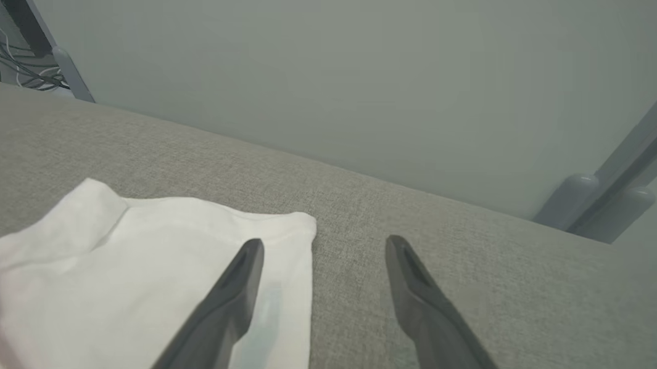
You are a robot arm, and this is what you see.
Who is nearer to the camera, the white sleeve seen at 130,268 or the point at 374,241? Answer: The white sleeve seen at 130,268.
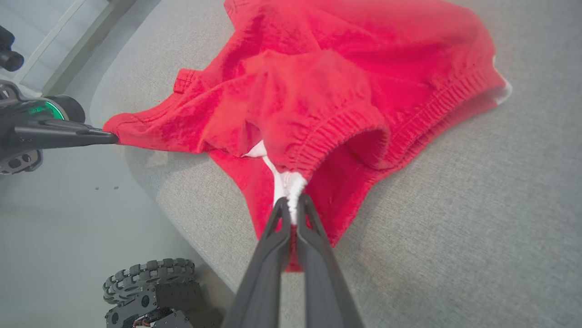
Who is nearer to the camera, the point at 478,94 or the point at 60,84? Answer: The point at 478,94.
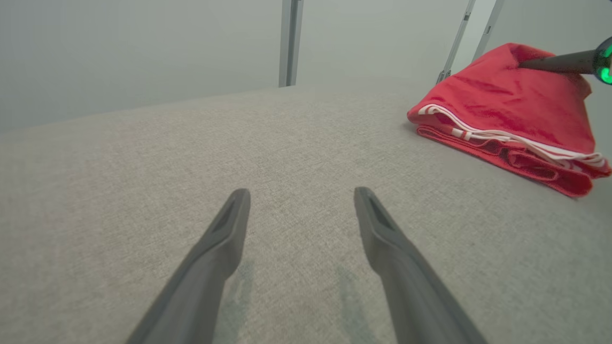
Who is nearer to the camera, the garment seen at 514,116 or the point at 161,278? Answer: The point at 161,278.
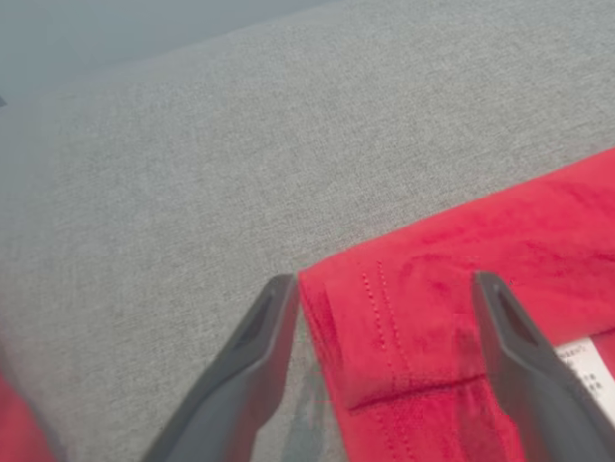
Who is nearer to the camera, the point at 31,371 or the point at 175,7? Answer: The point at 31,371.
